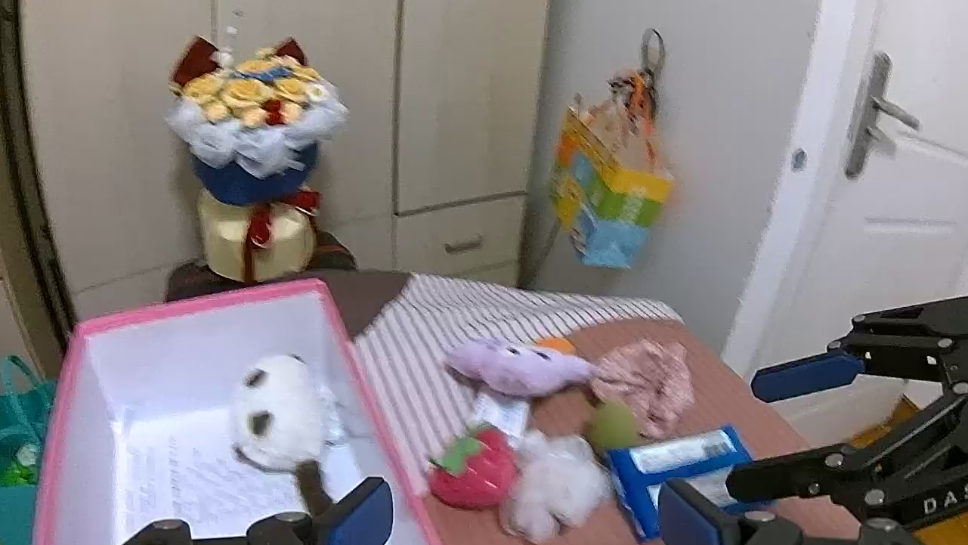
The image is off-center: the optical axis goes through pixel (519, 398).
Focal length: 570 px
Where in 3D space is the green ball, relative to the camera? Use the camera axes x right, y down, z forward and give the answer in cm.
(7.5, 5.4, 44.8)

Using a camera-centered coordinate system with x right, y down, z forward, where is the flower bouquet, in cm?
(-36.1, -27.1, 66.9)

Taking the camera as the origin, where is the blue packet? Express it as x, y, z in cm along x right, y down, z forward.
(13.1, 8.6, 43.9)

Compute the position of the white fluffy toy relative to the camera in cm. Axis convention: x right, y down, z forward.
(2.5, 8.6, 37.3)

